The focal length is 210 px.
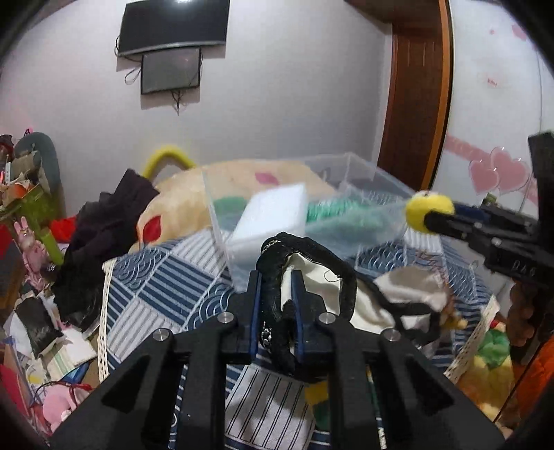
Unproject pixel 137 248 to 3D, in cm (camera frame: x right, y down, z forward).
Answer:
(-39.6, 6.9, 50.7)

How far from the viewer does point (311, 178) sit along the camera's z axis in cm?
34.4

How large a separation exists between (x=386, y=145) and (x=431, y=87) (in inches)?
33.66

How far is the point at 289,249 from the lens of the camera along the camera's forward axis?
0.121 meters

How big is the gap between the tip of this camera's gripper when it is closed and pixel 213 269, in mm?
130

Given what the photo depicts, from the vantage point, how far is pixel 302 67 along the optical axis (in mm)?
1336

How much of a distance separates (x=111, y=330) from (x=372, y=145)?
8.236 feet

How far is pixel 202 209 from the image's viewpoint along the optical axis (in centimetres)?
54.2

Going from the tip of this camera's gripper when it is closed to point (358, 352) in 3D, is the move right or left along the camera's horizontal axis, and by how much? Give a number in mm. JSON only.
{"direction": "right", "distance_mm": 27}

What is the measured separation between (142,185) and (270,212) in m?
0.660

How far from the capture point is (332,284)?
0.123 m

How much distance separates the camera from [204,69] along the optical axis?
42.23 inches

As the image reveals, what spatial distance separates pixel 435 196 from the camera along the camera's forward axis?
14.5 cm

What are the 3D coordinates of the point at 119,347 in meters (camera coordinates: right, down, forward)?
(-0.161, 0.125, 0.143)

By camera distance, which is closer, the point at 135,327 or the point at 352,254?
the point at 135,327

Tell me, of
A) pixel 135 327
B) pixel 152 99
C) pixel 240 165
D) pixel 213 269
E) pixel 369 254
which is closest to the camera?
pixel 135 327

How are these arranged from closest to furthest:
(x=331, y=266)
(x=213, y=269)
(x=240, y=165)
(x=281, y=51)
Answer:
(x=331, y=266), (x=213, y=269), (x=240, y=165), (x=281, y=51)

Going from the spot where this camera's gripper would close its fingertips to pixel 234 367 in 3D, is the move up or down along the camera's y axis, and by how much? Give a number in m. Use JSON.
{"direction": "down", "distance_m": 0.091}

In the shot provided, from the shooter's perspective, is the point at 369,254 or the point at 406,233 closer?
the point at 369,254

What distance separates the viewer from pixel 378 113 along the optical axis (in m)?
1.898

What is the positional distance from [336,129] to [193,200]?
5.503 feet

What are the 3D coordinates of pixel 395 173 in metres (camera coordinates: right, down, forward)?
(1.231, -0.522, 1.936)

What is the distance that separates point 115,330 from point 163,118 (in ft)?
4.595

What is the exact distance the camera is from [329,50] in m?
1.317

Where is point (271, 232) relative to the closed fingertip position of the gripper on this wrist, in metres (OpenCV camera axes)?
(-0.005, -0.026, 0.089)

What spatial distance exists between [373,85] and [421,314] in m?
2.314
